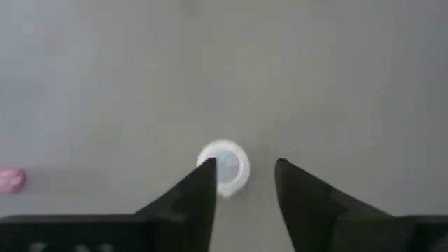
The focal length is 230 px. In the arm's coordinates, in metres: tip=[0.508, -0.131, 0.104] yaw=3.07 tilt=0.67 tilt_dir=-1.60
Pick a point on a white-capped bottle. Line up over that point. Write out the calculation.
White-capped bottle: pixel (224, 166)
Spot straight below the gripper: (244, 174)
Offset right in the picture ≈ -0.011 m
Offset up in the picture ≈ 0.005 m
Picture right, in the arm's axes = (cos(yaw), sin(yaw)) = (cos(3.07), sin(3.07)) = (-0.997, 0.072)
Picture up, in the arm's axes = (-sin(yaw), cos(yaw)) = (-0.072, -0.997)
Move = offset right × picture right + offset up × picture up = -0.011 × (-0.997, 0.072) + 0.005 × (-0.072, -0.997) = (0.011, -0.006) m
Goal = tip + move = (0.508, -0.131) + (0.011, -0.006) = (0.519, -0.137) m
Length of the move = √(0.011² + (-0.006)²) = 0.013 m
Lined up already (within 0.02 m)? 0.013 < 0.02, so yes
